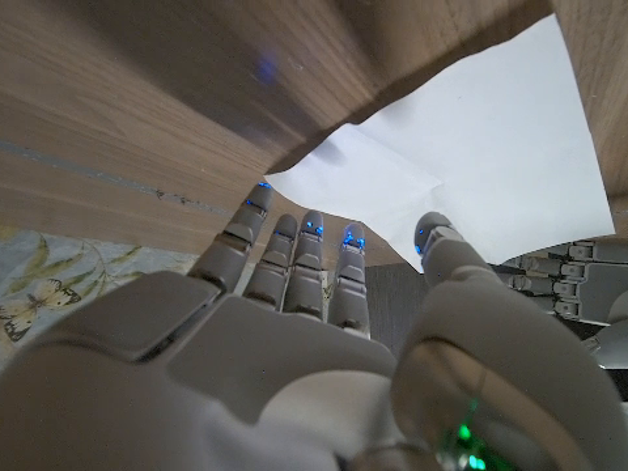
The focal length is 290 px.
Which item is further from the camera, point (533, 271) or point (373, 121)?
point (533, 271)

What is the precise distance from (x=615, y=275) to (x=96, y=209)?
1.833ft

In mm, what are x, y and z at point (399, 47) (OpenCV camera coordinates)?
(39, -77, 131)

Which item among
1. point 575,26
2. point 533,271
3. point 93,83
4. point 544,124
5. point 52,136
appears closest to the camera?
point 575,26

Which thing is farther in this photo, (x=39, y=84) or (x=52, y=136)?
(x=52, y=136)

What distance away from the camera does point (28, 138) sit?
0.21 metres

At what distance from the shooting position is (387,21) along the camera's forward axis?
12.0 cm

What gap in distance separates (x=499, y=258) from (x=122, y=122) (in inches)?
14.42

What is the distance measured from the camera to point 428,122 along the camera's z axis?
7.10 inches

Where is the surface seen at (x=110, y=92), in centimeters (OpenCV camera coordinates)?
(-10.6, -6.9, 16.3)

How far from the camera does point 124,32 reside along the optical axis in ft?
0.42

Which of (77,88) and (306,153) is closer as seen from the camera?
(77,88)

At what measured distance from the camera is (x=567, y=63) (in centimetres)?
13.4

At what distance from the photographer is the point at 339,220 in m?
0.38

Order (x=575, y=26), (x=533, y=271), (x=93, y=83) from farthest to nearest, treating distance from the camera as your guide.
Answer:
(x=533, y=271), (x=93, y=83), (x=575, y=26)

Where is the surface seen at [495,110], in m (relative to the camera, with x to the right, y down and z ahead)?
(0.107, -0.068, 0.168)

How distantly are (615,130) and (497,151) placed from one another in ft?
0.23

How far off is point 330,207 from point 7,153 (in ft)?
0.81

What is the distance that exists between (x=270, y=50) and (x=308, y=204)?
6.13 inches

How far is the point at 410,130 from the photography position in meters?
0.19

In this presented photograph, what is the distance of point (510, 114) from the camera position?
0.17 metres

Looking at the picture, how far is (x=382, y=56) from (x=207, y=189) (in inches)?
7.94

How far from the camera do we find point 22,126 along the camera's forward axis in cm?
19.4
